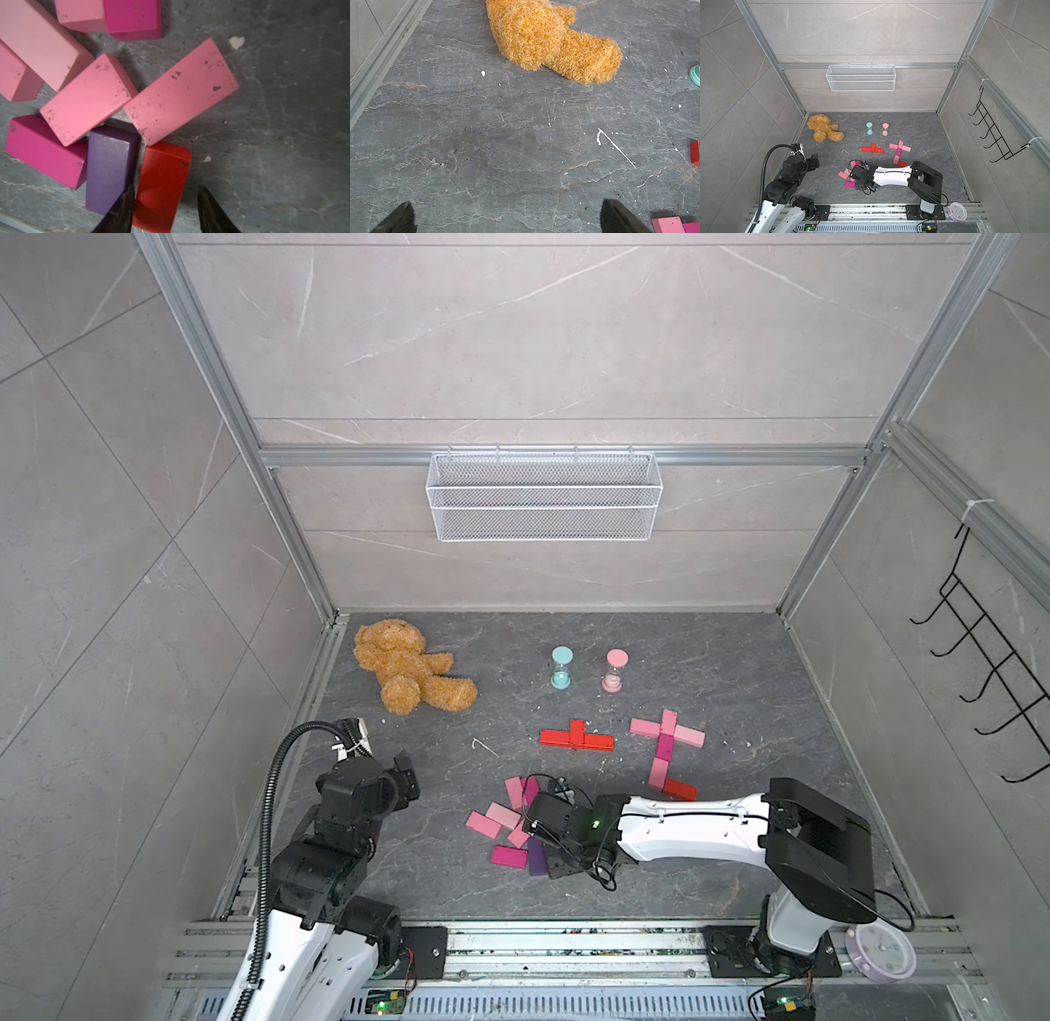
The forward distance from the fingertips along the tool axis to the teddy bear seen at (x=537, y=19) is 0.156 meters.
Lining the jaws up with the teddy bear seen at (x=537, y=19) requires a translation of 0.026 meters to the right and 0.055 meters up.
